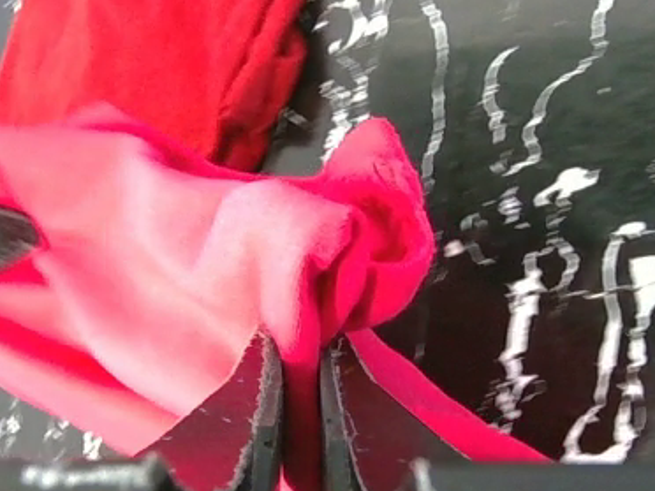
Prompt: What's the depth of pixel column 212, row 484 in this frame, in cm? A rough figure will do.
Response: Estimated at 7 cm.

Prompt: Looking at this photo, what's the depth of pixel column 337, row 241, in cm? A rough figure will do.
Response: 13 cm.

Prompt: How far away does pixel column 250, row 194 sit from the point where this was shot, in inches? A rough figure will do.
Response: I'd estimate 6 in.

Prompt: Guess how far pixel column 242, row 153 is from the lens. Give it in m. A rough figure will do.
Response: Roughly 0.36 m from the viewpoint.

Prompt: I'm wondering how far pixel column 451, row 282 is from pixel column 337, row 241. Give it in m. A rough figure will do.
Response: Just about 0.18 m.

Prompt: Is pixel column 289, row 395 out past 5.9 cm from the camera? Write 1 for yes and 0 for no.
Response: 1

